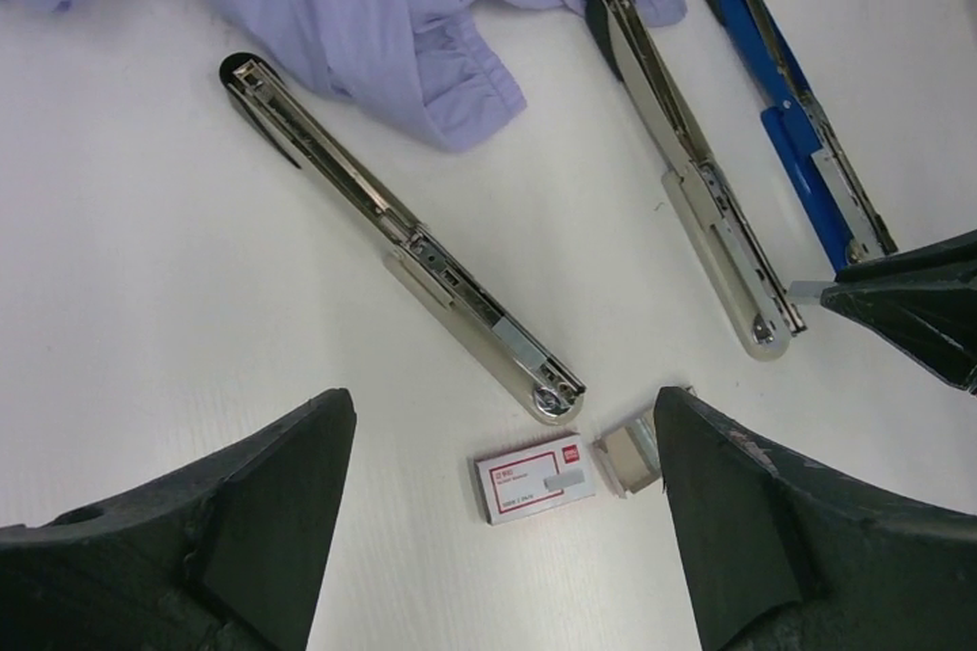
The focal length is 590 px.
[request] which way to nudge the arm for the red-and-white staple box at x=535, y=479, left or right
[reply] right
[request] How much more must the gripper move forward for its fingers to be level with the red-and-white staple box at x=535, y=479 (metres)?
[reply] 0.072
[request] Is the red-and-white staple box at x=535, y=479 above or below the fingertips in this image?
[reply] below
